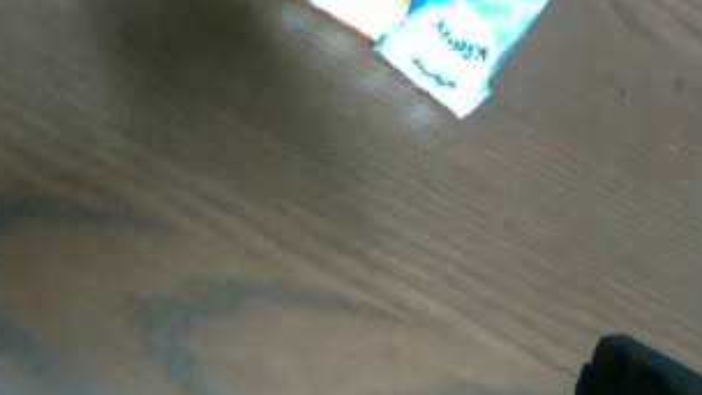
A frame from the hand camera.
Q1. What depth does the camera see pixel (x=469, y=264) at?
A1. 34.3 centimeters.

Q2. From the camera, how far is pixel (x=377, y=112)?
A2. 33.3 centimeters.

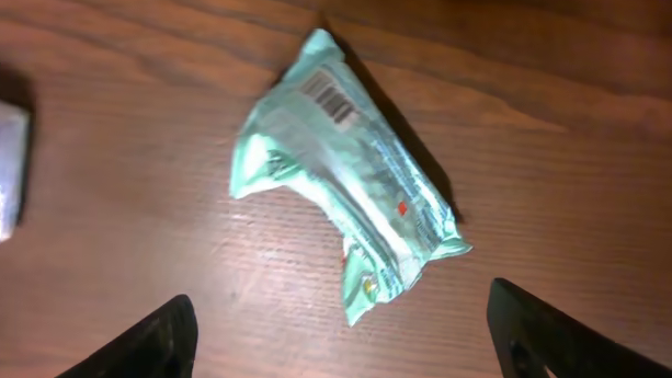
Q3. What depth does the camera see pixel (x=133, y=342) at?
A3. 6.9 centimeters.

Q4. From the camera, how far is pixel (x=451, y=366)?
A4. 22.2 centimeters.

